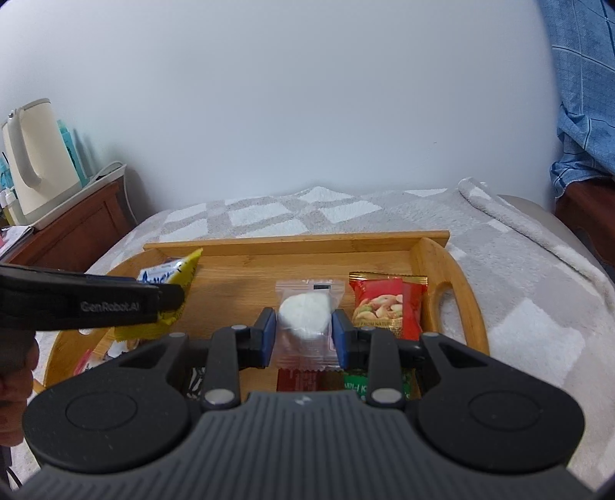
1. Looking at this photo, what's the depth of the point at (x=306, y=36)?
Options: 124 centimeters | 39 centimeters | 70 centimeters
39 centimeters
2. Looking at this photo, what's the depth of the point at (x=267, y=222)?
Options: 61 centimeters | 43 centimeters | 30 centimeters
43 centimeters
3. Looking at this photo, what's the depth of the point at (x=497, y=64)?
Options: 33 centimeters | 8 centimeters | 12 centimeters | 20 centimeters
33 centimeters
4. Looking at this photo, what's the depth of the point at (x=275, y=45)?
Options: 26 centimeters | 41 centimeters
41 centimeters
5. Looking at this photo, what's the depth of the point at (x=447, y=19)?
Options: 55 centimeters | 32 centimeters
32 centimeters
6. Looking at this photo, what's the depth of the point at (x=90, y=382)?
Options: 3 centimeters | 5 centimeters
5 centimeters
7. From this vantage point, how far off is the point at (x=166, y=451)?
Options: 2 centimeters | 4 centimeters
4 centimeters
